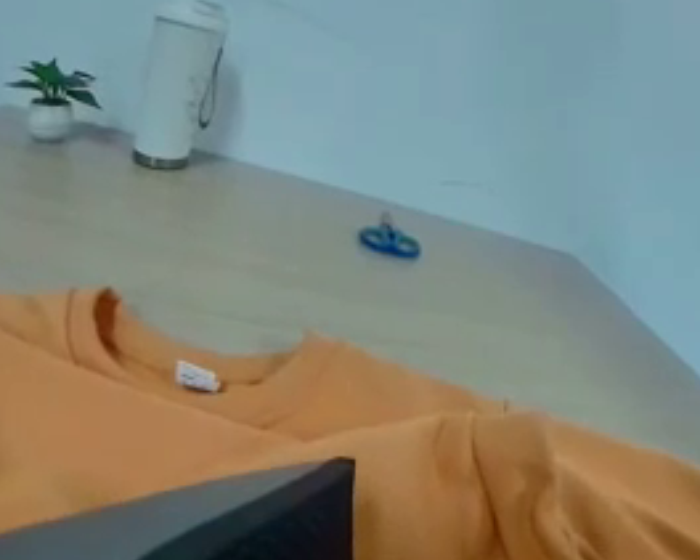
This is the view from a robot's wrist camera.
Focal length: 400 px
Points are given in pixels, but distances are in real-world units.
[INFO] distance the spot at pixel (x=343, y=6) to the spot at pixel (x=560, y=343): 51.9 centimeters
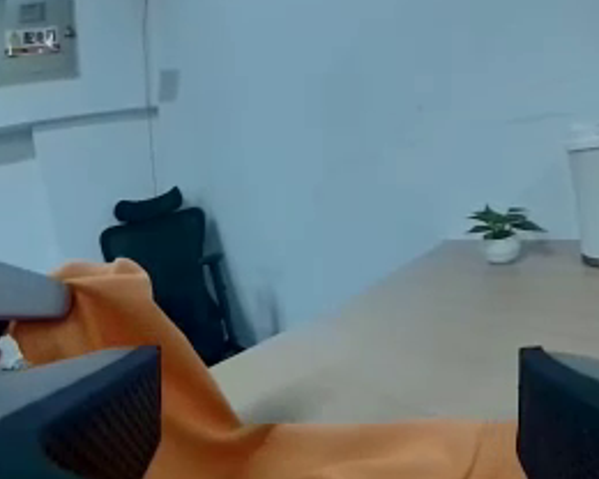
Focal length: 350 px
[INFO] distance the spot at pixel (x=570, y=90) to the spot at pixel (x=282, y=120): 80.1 centimeters
